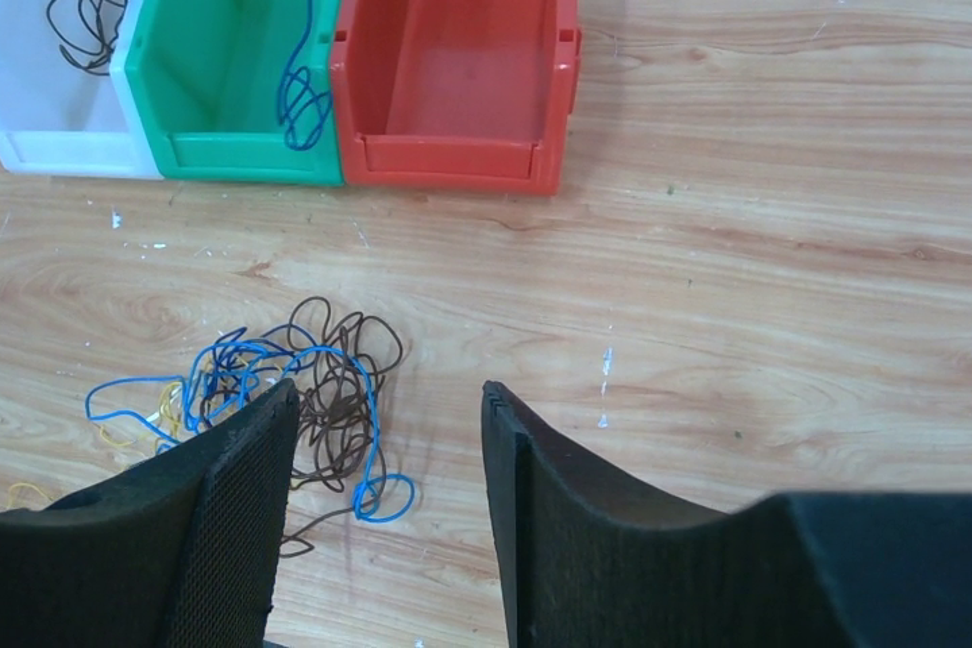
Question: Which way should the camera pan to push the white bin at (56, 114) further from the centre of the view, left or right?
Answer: Right

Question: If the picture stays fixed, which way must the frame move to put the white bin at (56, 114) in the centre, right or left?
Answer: Left

